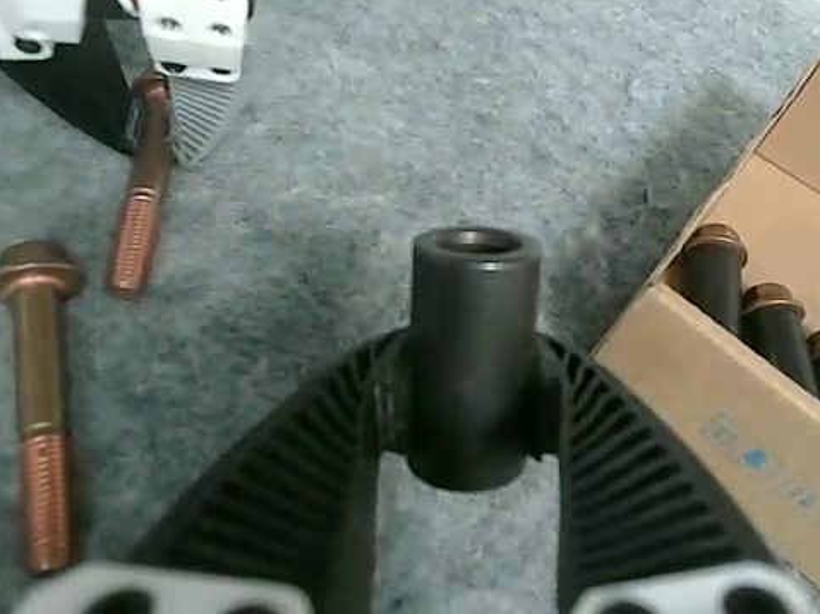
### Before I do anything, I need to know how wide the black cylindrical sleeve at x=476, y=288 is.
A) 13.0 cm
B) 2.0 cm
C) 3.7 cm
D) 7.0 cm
B

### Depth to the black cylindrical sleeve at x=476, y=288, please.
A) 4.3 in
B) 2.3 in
A

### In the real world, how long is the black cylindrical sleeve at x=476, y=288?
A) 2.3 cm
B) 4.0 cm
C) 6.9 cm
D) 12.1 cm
B

